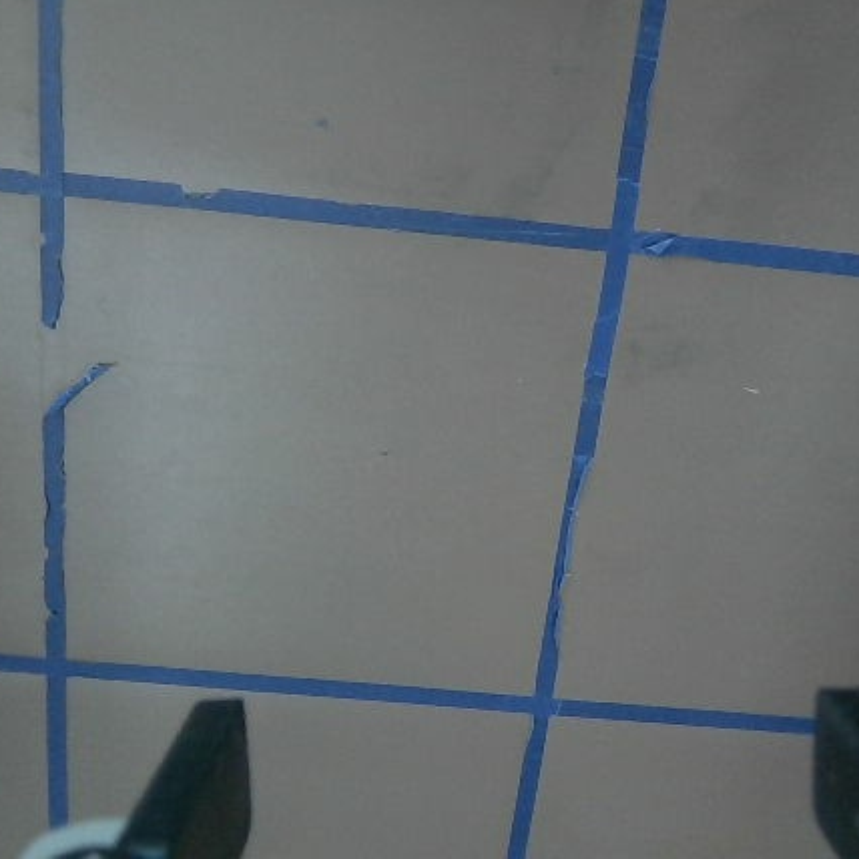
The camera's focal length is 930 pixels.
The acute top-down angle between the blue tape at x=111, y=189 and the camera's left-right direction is 5 degrees.
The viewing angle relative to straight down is 20 degrees.
